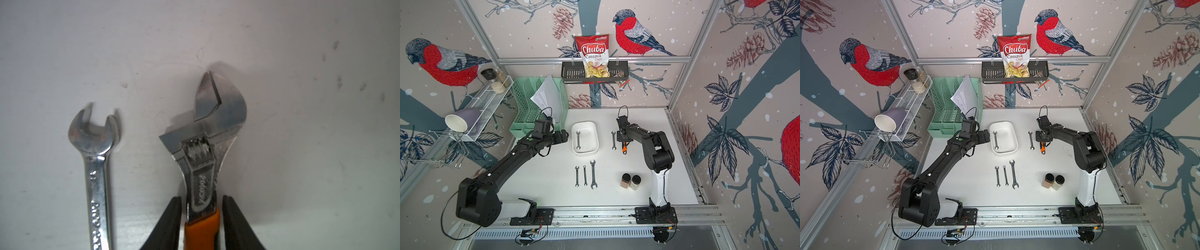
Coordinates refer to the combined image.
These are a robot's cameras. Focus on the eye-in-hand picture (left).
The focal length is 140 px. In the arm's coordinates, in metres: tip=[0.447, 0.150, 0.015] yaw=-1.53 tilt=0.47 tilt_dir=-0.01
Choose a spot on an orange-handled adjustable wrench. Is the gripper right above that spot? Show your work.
Orange-handled adjustable wrench: at (207, 133)
Spot straight below the gripper: (200, 204)
Offset right in the picture ~ 0.004 m
Offset up in the picture ~ 0.046 m
Picture right, in the arm's axes = (cos(yaw), sin(yaw)) = (cos(-1.53), sin(-1.53)) = (0.041, -0.999)
Picture up, in the arm's axes = (-sin(yaw), cos(yaw)) = (0.999, 0.041)
Move = offset right * picture right + offset up * picture up = 0.004 * (0.041, -0.999) + 0.046 * (0.999, 0.041) = (0.046, -0.002) m
Target = tip + move = (0.447, 0.150) + (0.046, -0.002) = (0.493, 0.148) m
Length of the move = sqrt(0.046**2 + (-0.002)**2) = 0.046 m
Lined up (within 0.02 m)? 0.046 >= 0.02, so no
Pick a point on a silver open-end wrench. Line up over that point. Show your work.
Silver open-end wrench: at (95, 173)
Spot straight below the gripper: (200, 204)
Offset right in the picture ~ -0.068 m
Offset up in the picture ~ 0.021 m
Picture right, in the arm's axes = (cos(yaw), sin(yaw)) = (cos(-1.53), sin(-1.53)) = (0.041, -0.999)
Picture up, in the arm's axes = (-sin(yaw), cos(yaw)) = (0.999, 0.041)
Move = offset right * picture right + offset up * picture up = -0.068 * (0.041, -0.999) + 0.021 * (0.999, 0.041) = (0.018, 0.069) m
Target = tip + move = (0.447, 0.150) + (0.018, 0.069) = (0.465, 0.219) m
Length of the move = sqrt(0.018**2 + 0.069**2) = 0.071 m
Lined up before the move (within 0.02 m)? 0.071 >= 0.02, so no
